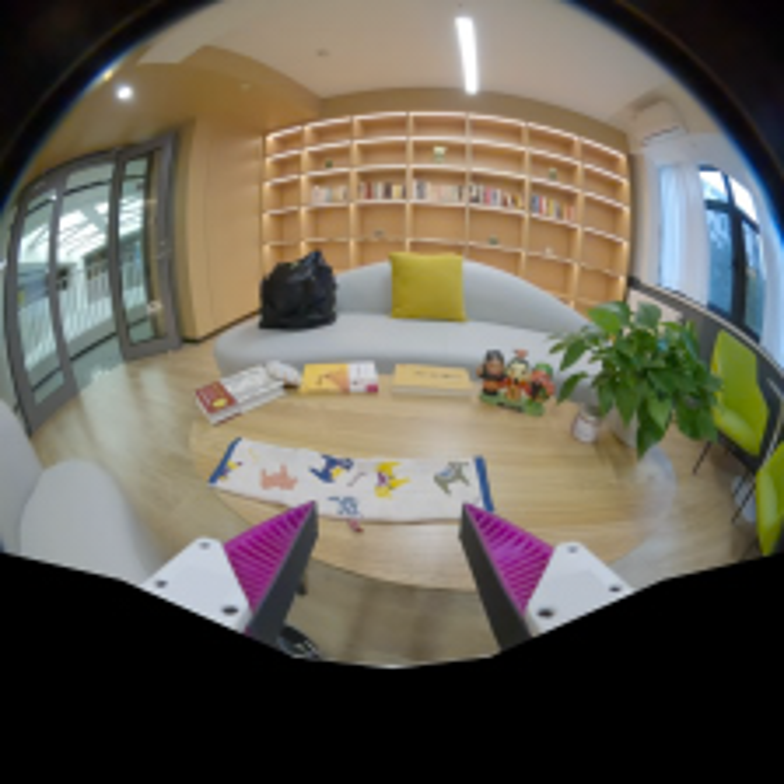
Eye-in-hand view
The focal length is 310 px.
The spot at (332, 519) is 0mm above the work surface.
